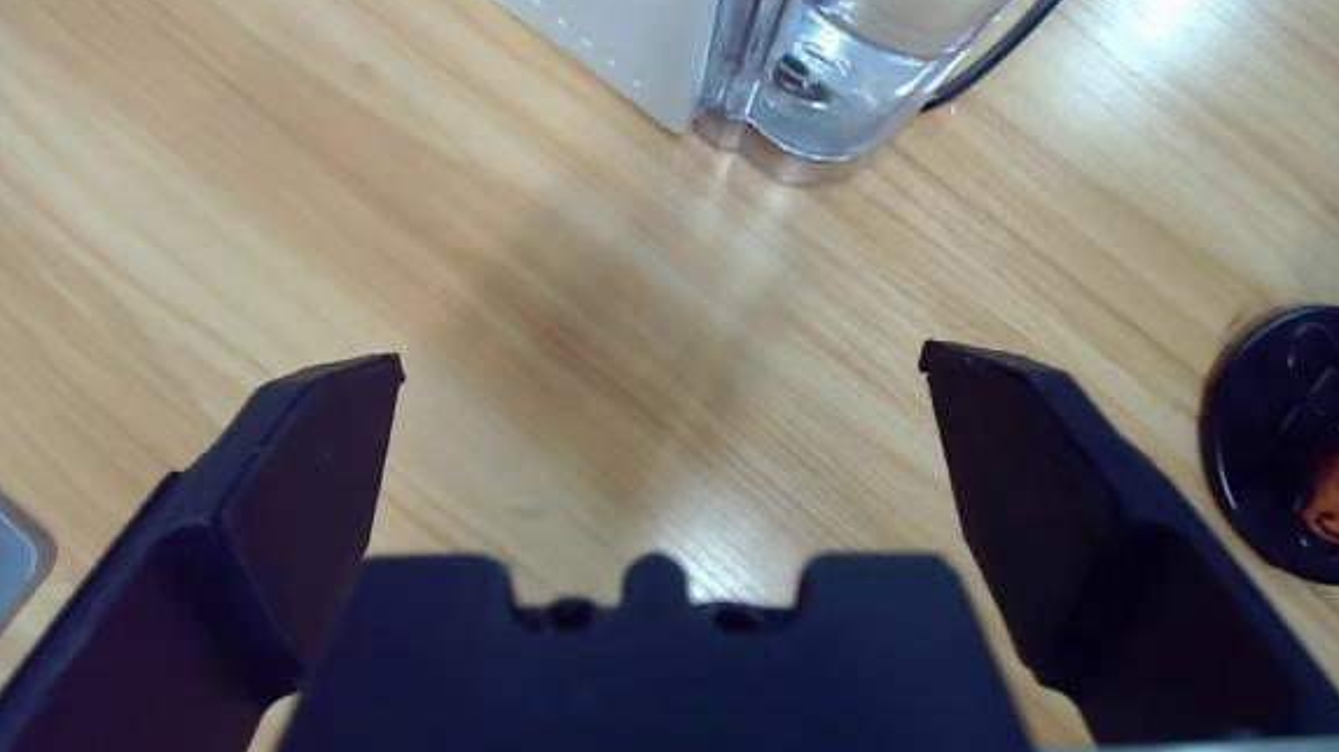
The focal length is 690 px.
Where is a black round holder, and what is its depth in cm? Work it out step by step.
Position in the image: (1295, 388)
Opposite edges: (1291, 311), (1291, 571)
Size in the image = 571 - 311 = 260 px
Actual size ≈ 10.1 cm
Depth = focal length * actual size / size in the image = 690 * 10.1 / 260 = 26.8 cm
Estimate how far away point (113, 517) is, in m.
0.256
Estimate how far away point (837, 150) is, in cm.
24.8
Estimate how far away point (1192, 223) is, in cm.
28.1
